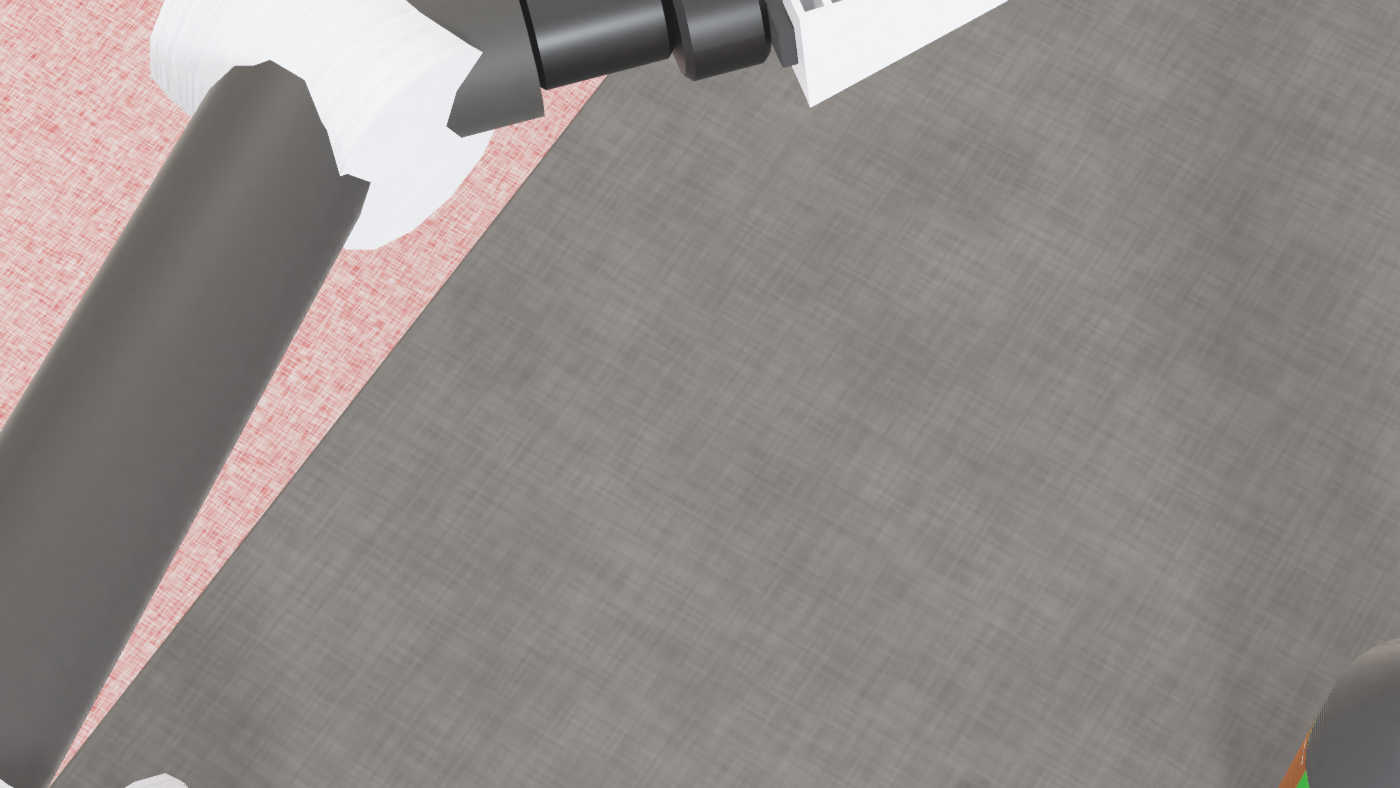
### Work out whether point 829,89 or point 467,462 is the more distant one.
point 467,462

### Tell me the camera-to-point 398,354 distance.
about 1.26 m

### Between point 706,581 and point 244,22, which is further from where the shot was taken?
point 706,581

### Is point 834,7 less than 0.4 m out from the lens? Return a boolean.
false

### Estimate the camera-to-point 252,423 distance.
about 2.07 m

